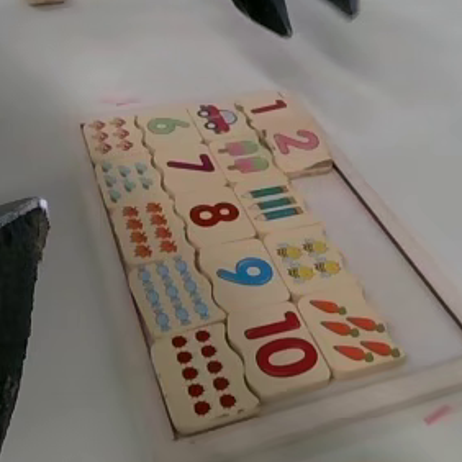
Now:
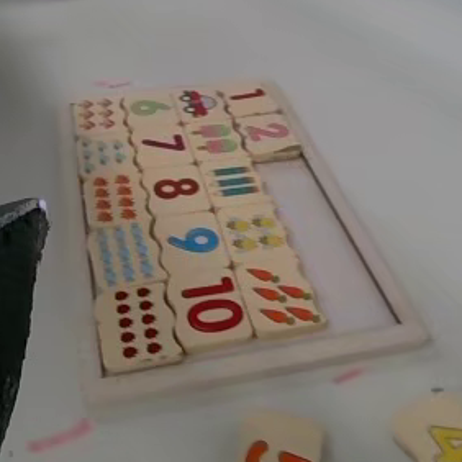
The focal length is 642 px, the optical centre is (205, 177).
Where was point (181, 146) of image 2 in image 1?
[209, 167]
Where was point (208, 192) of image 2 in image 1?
[250, 216]
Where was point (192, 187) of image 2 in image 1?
[231, 212]
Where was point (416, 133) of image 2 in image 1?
[448, 140]
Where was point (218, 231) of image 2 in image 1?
[270, 260]
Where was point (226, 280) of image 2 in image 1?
[290, 316]
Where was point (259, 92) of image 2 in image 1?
[280, 103]
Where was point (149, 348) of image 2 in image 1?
[222, 401]
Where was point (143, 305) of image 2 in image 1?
[205, 351]
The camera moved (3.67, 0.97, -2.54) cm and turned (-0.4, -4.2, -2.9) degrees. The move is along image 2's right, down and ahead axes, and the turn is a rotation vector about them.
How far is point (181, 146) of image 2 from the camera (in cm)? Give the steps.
In image 1: (209, 167)
Lens distortion: small
Without the rotation = (209, 167) rotated by (0.4, 4.2, 2.9) degrees = (257, 164)
Parallax in x = 257 - 181 = 76 px
Pixels from centre = 257 - 205 = 52 px
Depth = (focal length * move right - pixels from centre * move ahead) / parallax = (642 * 3.67 - 52 * (-2.54)) / 76 = (2356.14 - (-132.08)) / 76 = 2488.22 / 76 = 32.7 cm
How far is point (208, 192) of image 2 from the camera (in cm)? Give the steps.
In image 1: (250, 216)
Lens distortion: small
Without the rotation = (250, 216) rotated by (0.4, 4.2, 2.9) degrees = (296, 215)
Parallax in x = 296 - 208 = 88 px
Pixels from centre = 296 - 205 = 91 px
Depth = (focal length * move right - pixels from centre * move ahead) / parallax = (642 * 3.67 - 91 * (-2.54)) / 88 = (2356.14 - (-231.14)) / 88 = 2587.28 / 88 = 29.4 cm
